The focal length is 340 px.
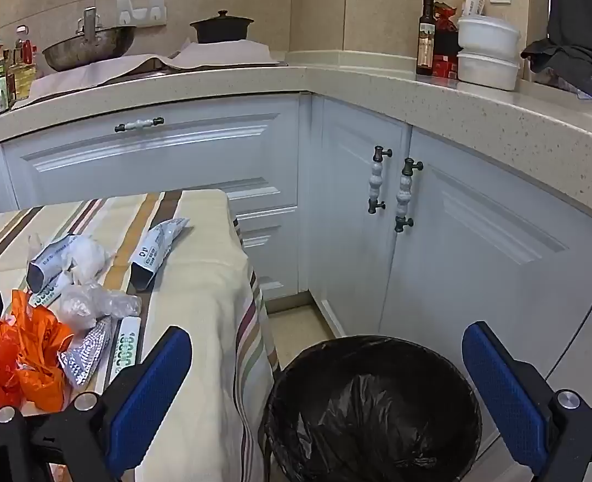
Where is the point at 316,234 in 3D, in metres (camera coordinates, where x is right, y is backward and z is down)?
(0.057, -0.930, -0.017)

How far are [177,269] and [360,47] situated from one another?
2.611ft

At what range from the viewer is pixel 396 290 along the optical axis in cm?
57.9

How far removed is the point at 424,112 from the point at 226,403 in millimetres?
385

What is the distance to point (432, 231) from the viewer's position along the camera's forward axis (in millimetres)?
459

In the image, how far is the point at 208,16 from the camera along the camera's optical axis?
103.6cm

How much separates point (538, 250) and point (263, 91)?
0.654 metres

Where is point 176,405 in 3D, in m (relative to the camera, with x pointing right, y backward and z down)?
(-0.084, -0.201, 0.112)

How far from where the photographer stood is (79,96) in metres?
0.582

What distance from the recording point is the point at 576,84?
52.1cm

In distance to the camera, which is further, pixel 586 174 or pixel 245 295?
pixel 245 295

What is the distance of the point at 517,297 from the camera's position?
32.0cm

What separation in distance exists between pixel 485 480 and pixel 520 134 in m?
0.523

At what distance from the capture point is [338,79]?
59.0 centimetres

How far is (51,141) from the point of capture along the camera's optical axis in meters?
0.614

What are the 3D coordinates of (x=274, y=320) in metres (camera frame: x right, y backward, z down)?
(-0.074, -1.101, 0.263)

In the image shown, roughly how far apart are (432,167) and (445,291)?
0.178 meters

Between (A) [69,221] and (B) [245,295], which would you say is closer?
(B) [245,295]

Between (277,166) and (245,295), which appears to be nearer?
(245,295)

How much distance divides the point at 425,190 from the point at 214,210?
302 millimetres

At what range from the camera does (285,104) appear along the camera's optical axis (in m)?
0.774

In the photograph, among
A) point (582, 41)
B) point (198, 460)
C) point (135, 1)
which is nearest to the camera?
point (198, 460)

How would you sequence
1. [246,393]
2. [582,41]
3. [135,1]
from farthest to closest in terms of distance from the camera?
[135,1] → [582,41] → [246,393]
